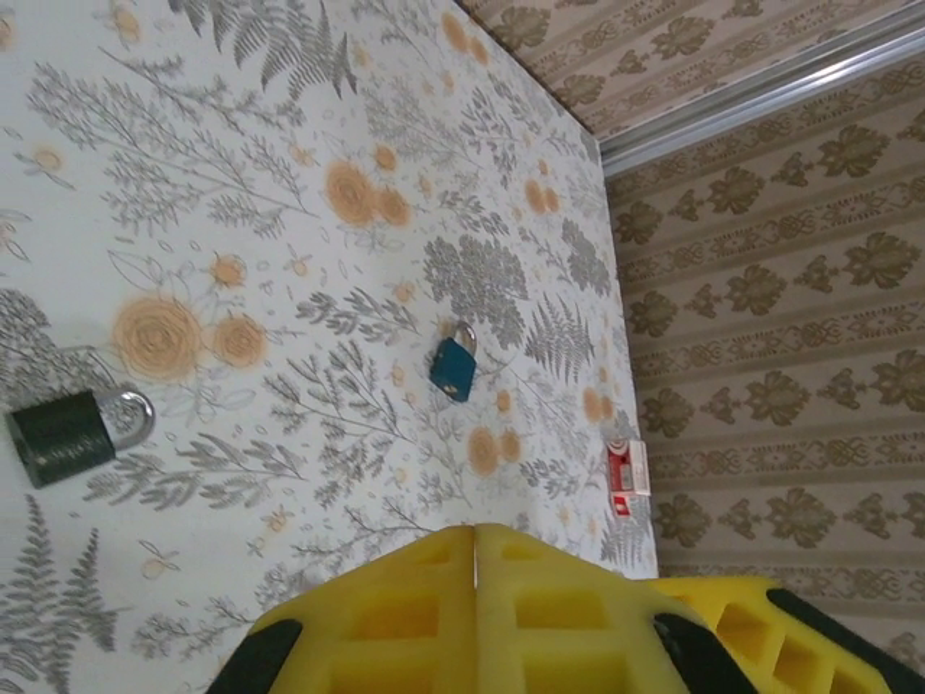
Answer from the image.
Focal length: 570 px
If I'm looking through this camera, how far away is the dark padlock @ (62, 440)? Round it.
22 cm
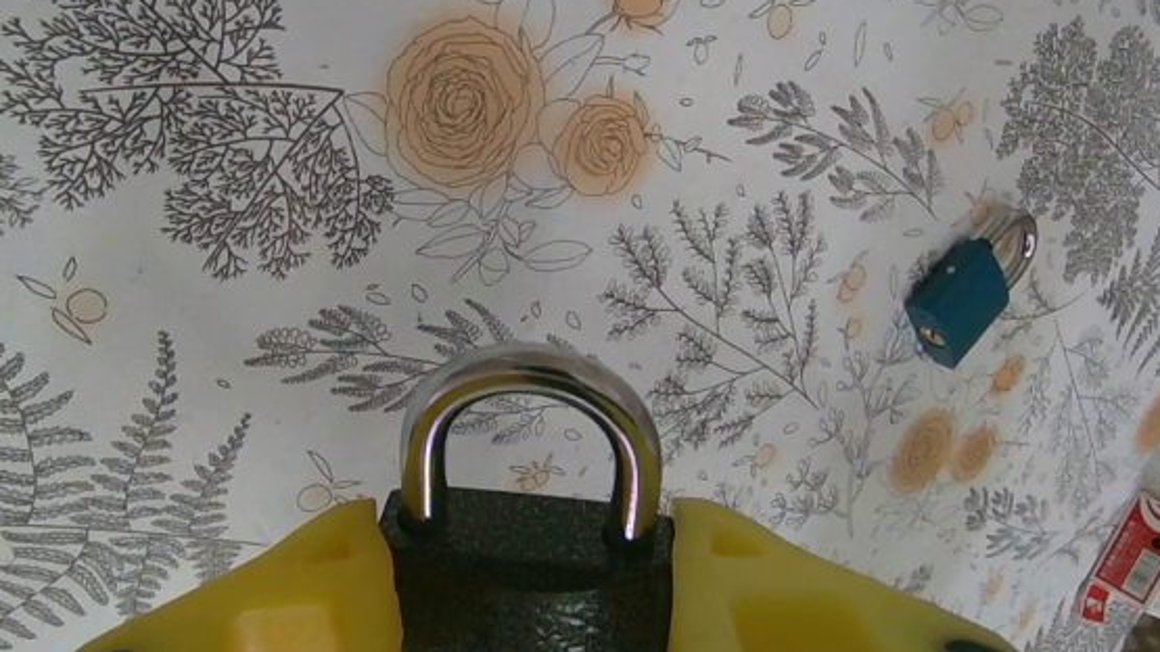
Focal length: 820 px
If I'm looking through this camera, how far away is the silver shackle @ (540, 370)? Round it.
8 cm
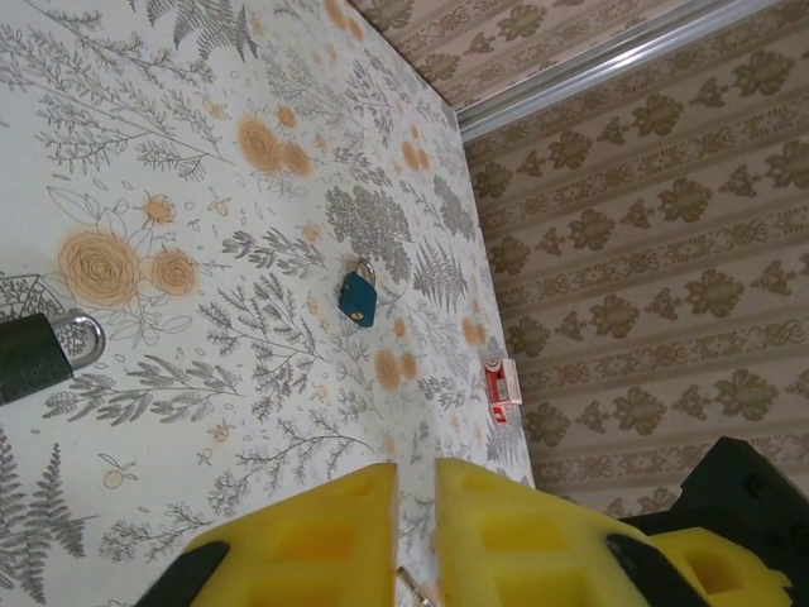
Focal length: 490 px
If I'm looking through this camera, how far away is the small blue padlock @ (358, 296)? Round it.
42 cm
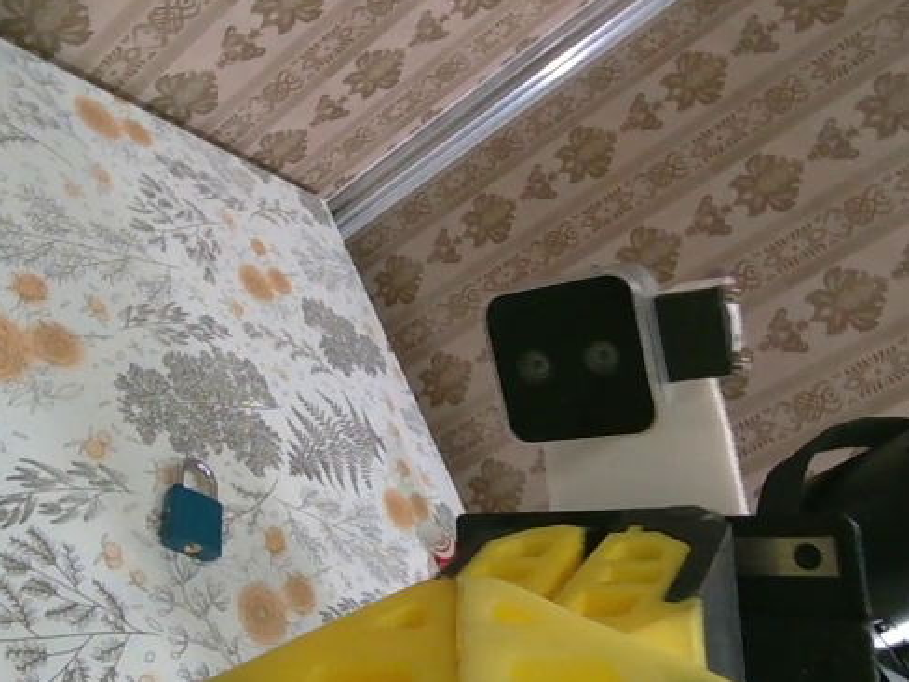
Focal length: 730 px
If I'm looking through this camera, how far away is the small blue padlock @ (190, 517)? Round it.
42 cm
